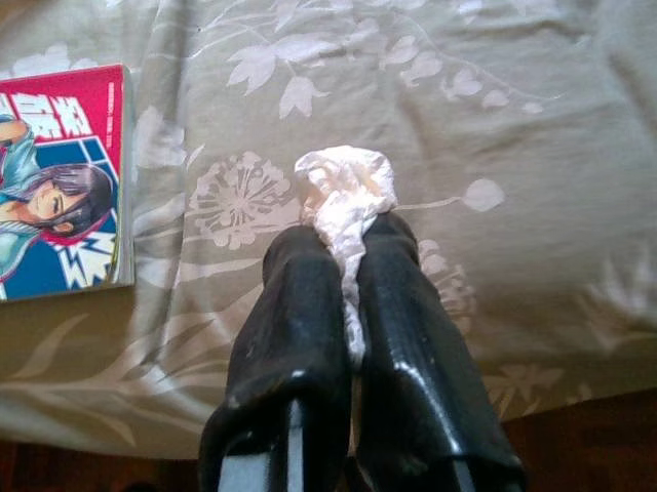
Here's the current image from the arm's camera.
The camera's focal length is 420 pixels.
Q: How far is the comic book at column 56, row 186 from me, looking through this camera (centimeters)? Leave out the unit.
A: 24.2
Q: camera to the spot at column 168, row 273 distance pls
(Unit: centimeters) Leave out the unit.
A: 24.1
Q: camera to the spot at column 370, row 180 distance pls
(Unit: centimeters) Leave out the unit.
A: 9.8
